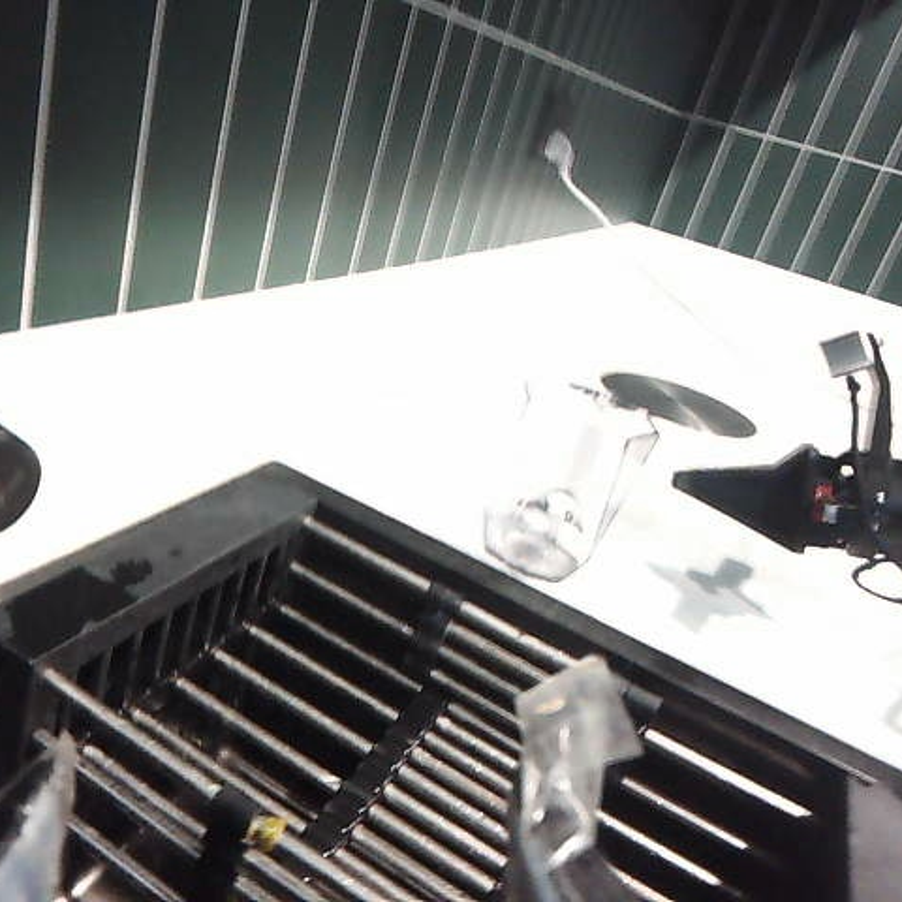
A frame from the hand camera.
(1) Report the distance the mug at x=564, y=480 lies ahead of the fingertips along the gripper's heading.
(A) 0.35 m
(B) 0.21 m
(C) 0.58 m
(D) 0.12 m
Solution: A
(2) lateral offset of the mug at x=564, y=480 from the gripper fingers?
(A) right: 0.12 m
(B) left: 0.12 m
Solution: A
